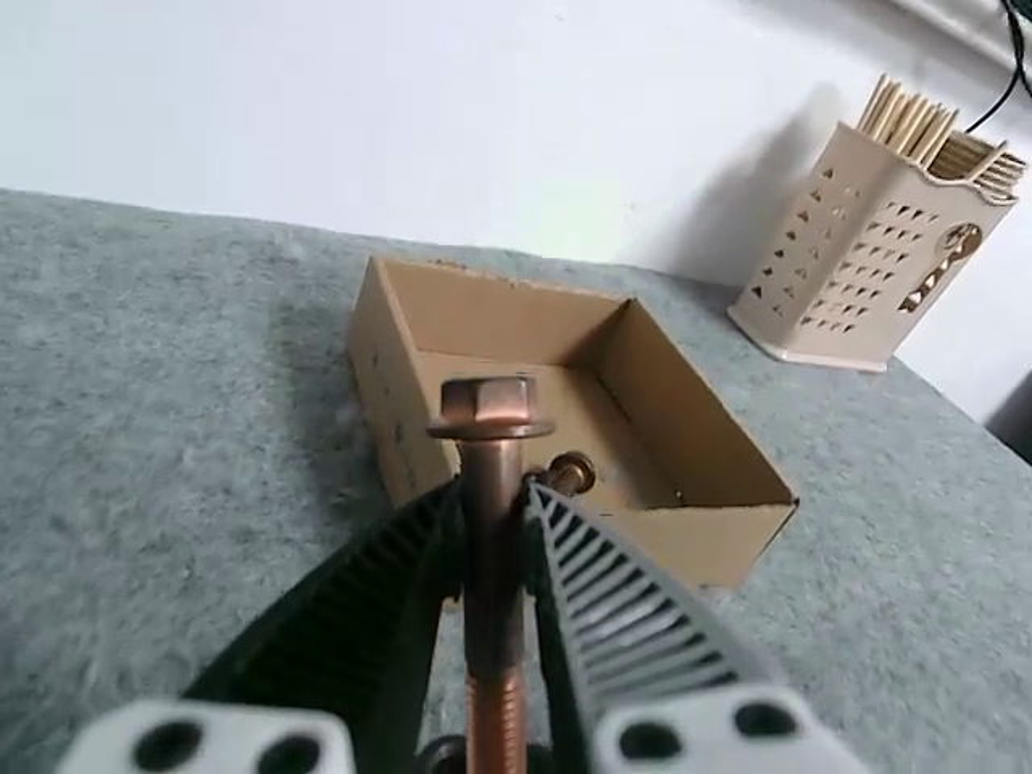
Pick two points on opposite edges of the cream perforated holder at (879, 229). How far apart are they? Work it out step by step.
True span ≈ 13.4 cm
Edges: (795, 196), (946, 287)
Apparent span = √((946 − 795)² + (287 − 196)²) = 176 px
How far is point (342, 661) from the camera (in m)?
0.087
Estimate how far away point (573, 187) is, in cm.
50.5
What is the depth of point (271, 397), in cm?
30.7
